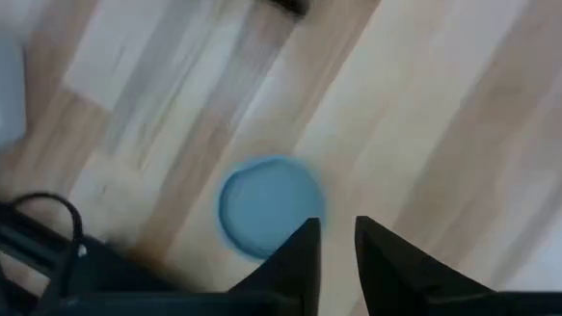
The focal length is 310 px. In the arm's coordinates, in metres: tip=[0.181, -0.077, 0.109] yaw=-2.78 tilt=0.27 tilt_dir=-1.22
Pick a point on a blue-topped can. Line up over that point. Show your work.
Blue-topped can: pixel (270, 206)
Spot straight below the gripper: (322, 188)
Error right in the picture ≈ -0.039 m
Error up in the picture ≈ -0.013 m
Picture right, in the arm's axes = (cos(yaw), sin(yaw)) = (cos(-2.78), sin(-2.78)) = (-0.935, -0.354)
Picture up, in the arm's axes = (-sin(yaw), cos(yaw)) = (0.354, -0.935)
Move = error right × picture right + error up × picture up = -0.039 × (-0.935, -0.354) + (-0.013) × (0.354, -0.935) = (0.032, 0.026) m
Target = tip + move = (0.181, -0.077) + (0.032, 0.026) = (0.213, -0.051) m
Length of the move = √(0.032² + 0.026²) = 0.041 m
Lined up before the move (within 0.02 m)? 0.041 ≥ 0.02, so no
